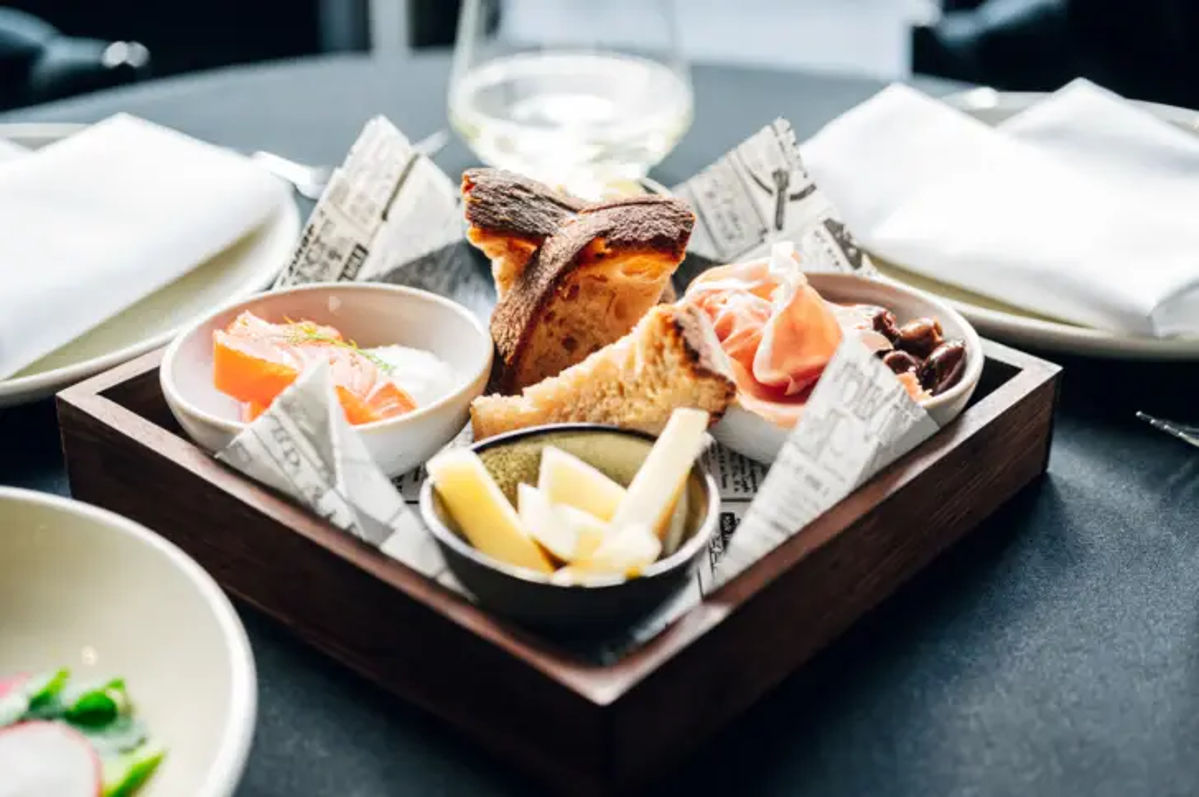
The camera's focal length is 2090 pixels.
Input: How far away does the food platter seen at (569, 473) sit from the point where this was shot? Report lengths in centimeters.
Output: 67.0 centimeters.
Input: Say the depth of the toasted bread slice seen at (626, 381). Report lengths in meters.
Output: 0.746 meters.
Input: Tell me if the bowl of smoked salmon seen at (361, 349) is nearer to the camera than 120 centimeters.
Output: Yep.
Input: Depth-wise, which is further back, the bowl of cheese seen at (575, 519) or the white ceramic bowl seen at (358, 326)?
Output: The white ceramic bowl.
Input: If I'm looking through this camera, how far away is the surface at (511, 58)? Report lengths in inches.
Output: 41.9 inches.
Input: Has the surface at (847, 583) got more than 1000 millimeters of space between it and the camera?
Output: Nope.
